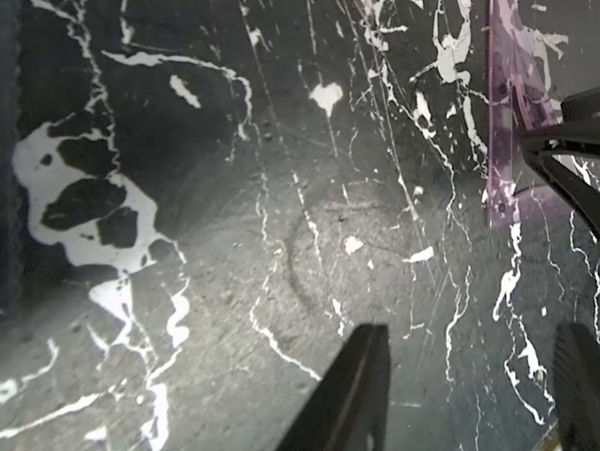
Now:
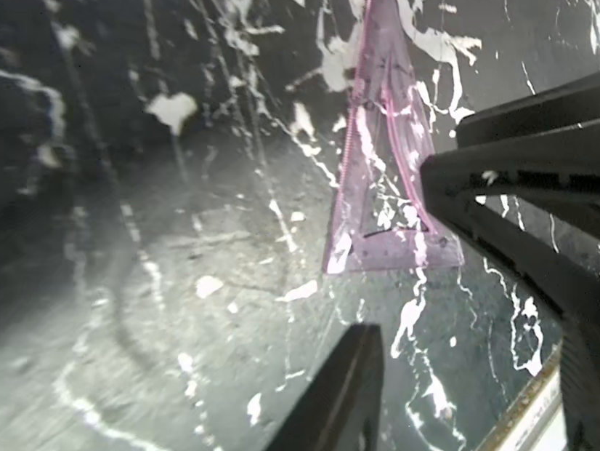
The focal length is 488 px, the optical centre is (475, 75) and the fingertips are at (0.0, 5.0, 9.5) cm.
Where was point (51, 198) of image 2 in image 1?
[245, 165]
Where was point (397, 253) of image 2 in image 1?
[496, 227]
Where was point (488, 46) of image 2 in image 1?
[574, 42]
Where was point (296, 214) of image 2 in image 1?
[417, 188]
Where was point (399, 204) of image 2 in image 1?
[499, 184]
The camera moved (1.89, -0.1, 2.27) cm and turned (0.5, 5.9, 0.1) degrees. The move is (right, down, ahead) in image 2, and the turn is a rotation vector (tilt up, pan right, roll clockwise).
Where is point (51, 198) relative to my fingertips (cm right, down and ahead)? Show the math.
In image 1: (245, 165)
Lens distortion: small
Corrected for the turn = (245, 165) rotated by (-0.5, -5.9, -0.1) degrees = (180, 175)
Parallax in x = 180 - 51 = 129 px
Pixels from centre = 180 - 475 = -295 px
Depth = (focal length · move right - pixels from centre · move ahead) / parallax = (488 · 1.89 - (-295) · 2.27) / 129 = (922.32 - (-669.65)) / 129 = 1591.97 / 129 = 12.3 cm
Right of the camera ≈ -10.7 cm
Down from the camera ≈ 2.9 cm
Offset = (right, down, depth) - fingertips = (-10.7, 2.9, 12.3) - (0.0, 5.0, 9.5) = (-10.7, -2.1, 2.8) cm
Between the fingers? no
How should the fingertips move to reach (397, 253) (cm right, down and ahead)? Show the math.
In image 1: (496, 227)
Lens distortion: small
Corrected for the turn = (496, 227) rotated by (-0.5, -5.9, -0.1) degrees = (446, 232)
Parallax in x = 446 - 397 = 49 px
Pixels from centre = 446 - 475 = -29 px
Depth = (focal length · move right - pixels from centre · move ahead) / parallax = (488 · 1.89 - (-29) · 2.27) / 49 = (922.32 - (-65.83)) / 49 = 988.15 / 49 = 20.2 cm
Right of the camera ≈ -3.2 cm
Down from the camera ≈ 6.9 cm
Offset = (right, down, depth) - fingertips = (-3.2, 6.9, 20.2) - (0.0, 5.0, 9.5) = (-3.2, 1.9, 10.7) cm
Between the fingers? no
